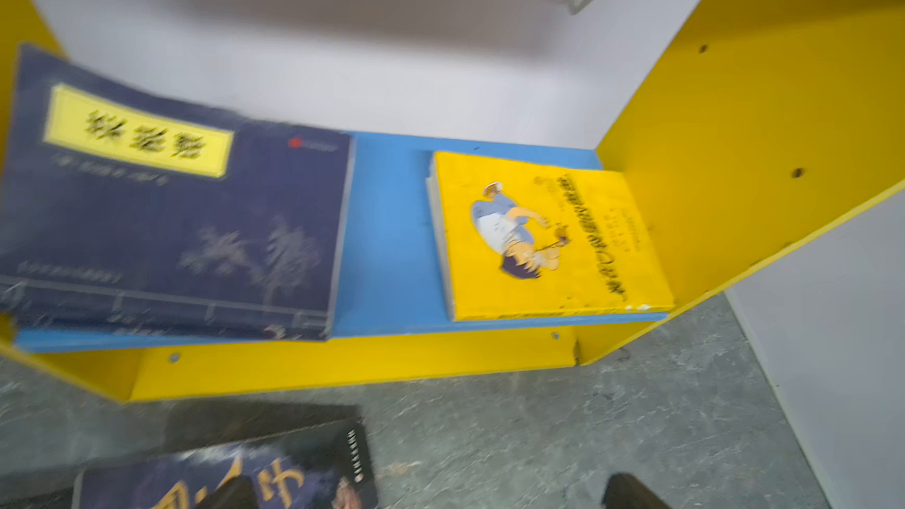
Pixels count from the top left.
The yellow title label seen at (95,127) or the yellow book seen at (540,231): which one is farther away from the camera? Looks like the yellow book.
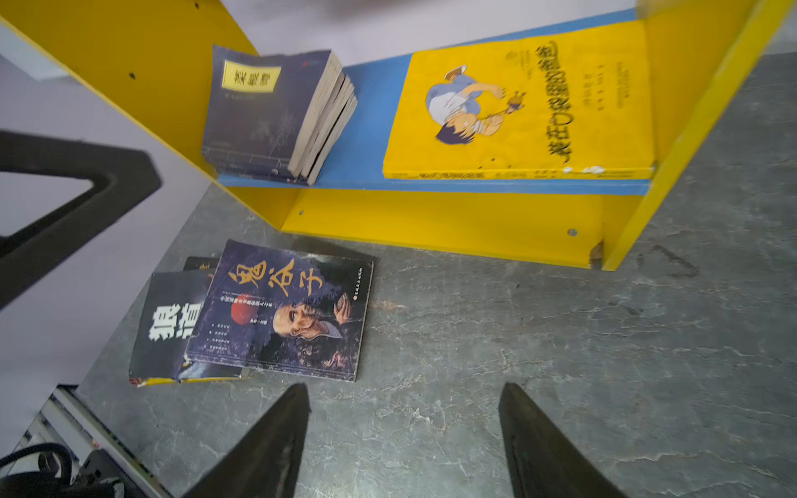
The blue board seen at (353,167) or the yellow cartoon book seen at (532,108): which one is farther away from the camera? Looks like the blue board.
